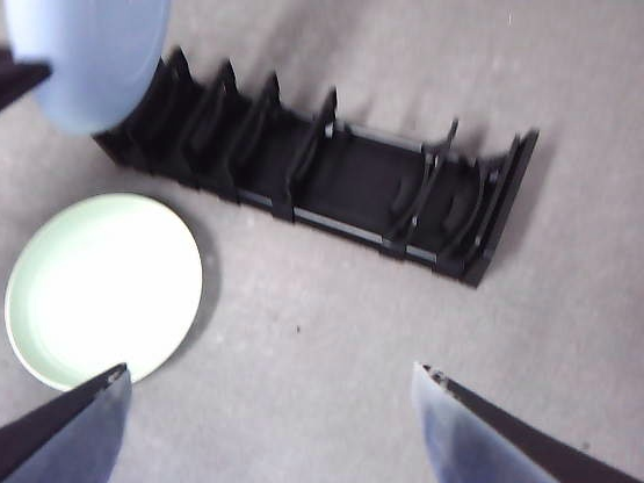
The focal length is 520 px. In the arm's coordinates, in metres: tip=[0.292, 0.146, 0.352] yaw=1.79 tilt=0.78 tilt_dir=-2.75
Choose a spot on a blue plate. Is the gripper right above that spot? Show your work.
Blue plate: pixel (88, 52)
Going straight down, the gripper lands at: (343, 458)
Gap right in the image: about -0.151 m
Gap up in the image: about 0.244 m
Image right, in the arm's axes = (cos(yaw), sin(yaw)) = (cos(1.79), sin(1.79)) = (-0.217, 0.976)
Image up, in the arm's axes = (-sin(yaw), cos(yaw)) = (-0.976, -0.217)
Move = gap right * image right + gap up * image up = -0.151 * (-0.217, 0.976) + 0.244 * (-0.976, -0.217) = (-0.205, -0.200) m
Target = tip + move = (0.292, 0.146) + (-0.205, -0.200) = (0.087, -0.054) m
Length of the move = sqrt((-0.205)^2 + (-0.200)^2) = 0.286 m
Lined up (within 0.02 m)? 0.286 >= 0.02, so no
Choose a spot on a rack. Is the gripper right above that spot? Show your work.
Rack: pixel (331, 174)
Going straight down, the gripper lands at: (343, 458)
Gap right in the image: about -0.002 m
Gap up in the image: about 0.266 m
Image right, in the arm's axes = (cos(yaw), sin(yaw)) = (cos(1.79), sin(1.79)) = (-0.217, 0.976)
Image up, in the arm's axes = (-sin(yaw), cos(yaw)) = (-0.976, -0.217)
Move = gap right * image right + gap up * image up = -0.002 * (-0.217, 0.976) + 0.266 * (-0.976, -0.217) = (-0.259, -0.060) m
Target = tip + move = (0.292, 0.146) + (-0.259, -0.060) = (0.033, 0.086) m
Length of the move = sqrt((-0.259)^2 + (-0.060)^2) = 0.266 m
Lined up (within 0.02 m)? 0.266 >= 0.02, so no
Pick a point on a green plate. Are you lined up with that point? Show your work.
Green plate: pixel (105, 292)
Going straight down, the gripper lands at: (343, 458)
Gap right in the image: about -0.234 m
Gap up in the image: about 0.159 m
Image right, in the arm's axes = (cos(yaw), sin(yaw)) = (cos(1.79), sin(1.79)) = (-0.217, 0.976)
Image up, in the arm's axes = (-sin(yaw), cos(yaw)) = (-0.976, -0.217)
Move = gap right * image right + gap up * image up = -0.234 * (-0.217, 0.976) + 0.159 * (-0.976, -0.217) = (-0.104, -0.263) m
Target = tip + move = (0.292, 0.146) + (-0.104, -0.263) = (0.188, -0.117) m
Length of the move = sqrt((-0.104)^2 + (-0.263)^2) = 0.283 m
Lined up (within 0.02 m)? 0.283 >= 0.02, so no
